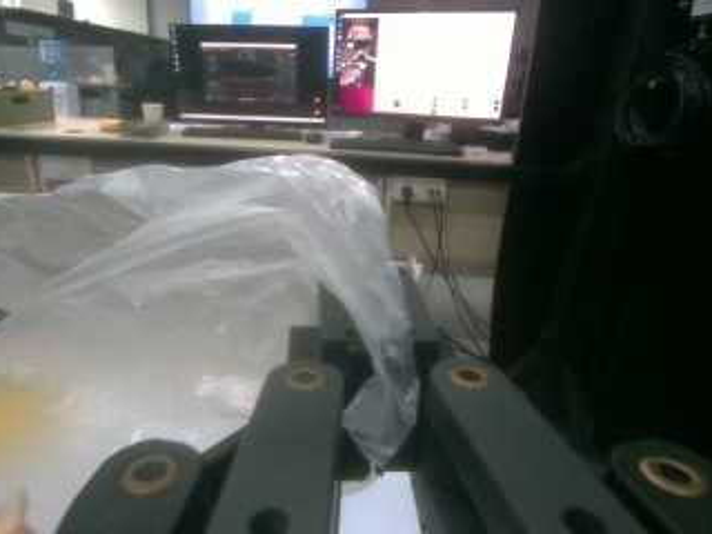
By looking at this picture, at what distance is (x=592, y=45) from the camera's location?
111.9 centimetres

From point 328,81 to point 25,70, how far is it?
2.70 m

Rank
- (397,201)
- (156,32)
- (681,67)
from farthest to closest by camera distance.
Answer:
(156,32), (397,201), (681,67)

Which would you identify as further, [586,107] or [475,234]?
[475,234]

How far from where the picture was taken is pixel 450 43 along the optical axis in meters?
1.68

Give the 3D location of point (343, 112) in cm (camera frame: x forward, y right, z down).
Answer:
(184.3, -5.0, -58.9)

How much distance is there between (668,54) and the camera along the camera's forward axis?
0.99 meters

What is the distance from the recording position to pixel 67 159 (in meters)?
1.51

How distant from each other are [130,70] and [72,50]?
45.4 cm

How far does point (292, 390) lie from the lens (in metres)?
0.07

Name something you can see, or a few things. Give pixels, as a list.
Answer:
- bag film (123, 310)

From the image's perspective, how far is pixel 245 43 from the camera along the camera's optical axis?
1804mm

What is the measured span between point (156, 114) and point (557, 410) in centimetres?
165.3

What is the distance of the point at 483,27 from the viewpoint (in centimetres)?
163.5

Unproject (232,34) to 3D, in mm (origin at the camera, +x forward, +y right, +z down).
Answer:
(1792, -469, -881)

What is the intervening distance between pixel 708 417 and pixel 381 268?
3.865 ft

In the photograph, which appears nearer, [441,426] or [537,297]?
[441,426]

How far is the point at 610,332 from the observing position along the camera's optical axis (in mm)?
1238
